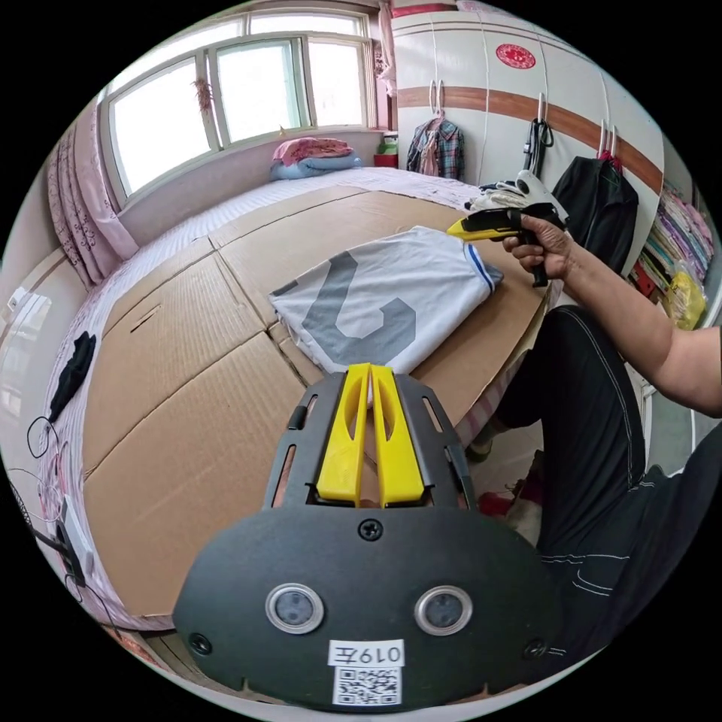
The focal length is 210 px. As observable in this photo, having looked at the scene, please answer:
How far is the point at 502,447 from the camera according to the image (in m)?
0.918

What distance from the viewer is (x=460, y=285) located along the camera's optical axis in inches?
13.33

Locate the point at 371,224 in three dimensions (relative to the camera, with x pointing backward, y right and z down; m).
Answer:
(-0.565, 0.020, -0.433)

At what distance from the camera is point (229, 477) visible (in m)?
0.204

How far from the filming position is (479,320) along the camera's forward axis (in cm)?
33.4

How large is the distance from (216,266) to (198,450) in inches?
22.06

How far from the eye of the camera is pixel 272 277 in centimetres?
42.9

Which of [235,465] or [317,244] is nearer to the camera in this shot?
[235,465]

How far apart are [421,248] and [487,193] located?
669 mm

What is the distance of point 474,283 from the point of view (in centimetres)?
33.5

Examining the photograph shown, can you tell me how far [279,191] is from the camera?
3.818 feet

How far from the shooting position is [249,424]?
0.799 ft

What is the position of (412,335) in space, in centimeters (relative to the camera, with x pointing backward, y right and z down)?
(-30.7, 7.0, -4.6)

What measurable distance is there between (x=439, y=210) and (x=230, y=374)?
2.828 ft

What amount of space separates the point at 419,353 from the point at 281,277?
34.3 cm

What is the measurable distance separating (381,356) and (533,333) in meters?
0.300

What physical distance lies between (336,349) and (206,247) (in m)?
0.852

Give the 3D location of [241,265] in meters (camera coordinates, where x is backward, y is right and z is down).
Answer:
(-0.489, -0.345, -0.279)

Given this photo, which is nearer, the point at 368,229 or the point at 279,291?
the point at 279,291

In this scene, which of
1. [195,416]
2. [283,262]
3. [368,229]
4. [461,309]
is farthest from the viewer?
[368,229]

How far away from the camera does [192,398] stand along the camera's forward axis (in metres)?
0.263

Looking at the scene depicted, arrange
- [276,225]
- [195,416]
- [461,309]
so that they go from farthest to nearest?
[276,225] > [461,309] > [195,416]

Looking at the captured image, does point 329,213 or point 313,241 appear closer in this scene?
point 313,241
